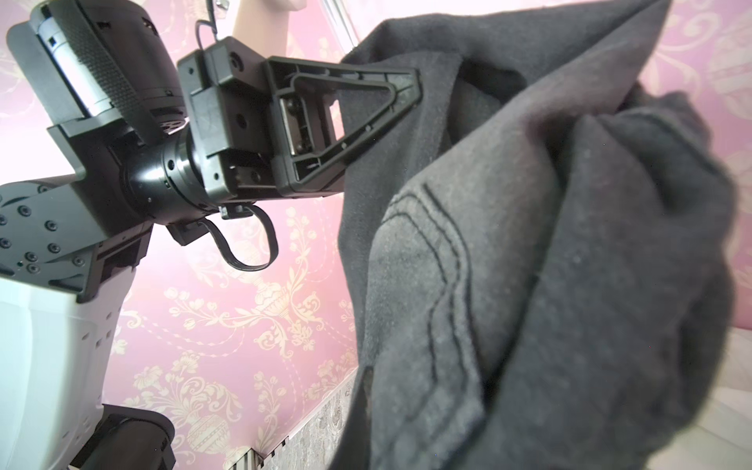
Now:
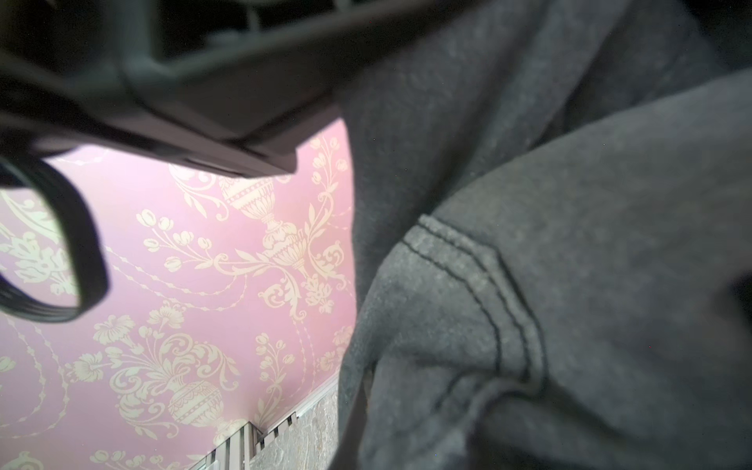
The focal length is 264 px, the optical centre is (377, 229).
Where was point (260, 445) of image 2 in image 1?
[260, 466]
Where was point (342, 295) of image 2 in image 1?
[321, 334]
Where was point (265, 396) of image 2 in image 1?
[263, 425]
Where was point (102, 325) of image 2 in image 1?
[140, 375]
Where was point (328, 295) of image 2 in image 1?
[310, 336]
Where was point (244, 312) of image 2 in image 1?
[243, 355]
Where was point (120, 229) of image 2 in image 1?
[153, 303]
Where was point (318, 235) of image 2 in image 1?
[298, 289]
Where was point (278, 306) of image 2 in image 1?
[270, 348]
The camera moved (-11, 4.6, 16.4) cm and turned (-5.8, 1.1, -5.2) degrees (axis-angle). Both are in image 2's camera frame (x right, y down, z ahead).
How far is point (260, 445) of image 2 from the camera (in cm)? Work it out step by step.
In image 1: (260, 466)
Lens distortion: small, but non-square pixels can throw off triangulation
Estimated depth: about 51.8 cm
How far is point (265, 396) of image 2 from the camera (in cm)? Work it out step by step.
In image 1: (263, 425)
Lens distortion: small, but non-square pixels can throw off triangulation
Estimated depth: about 55.6 cm
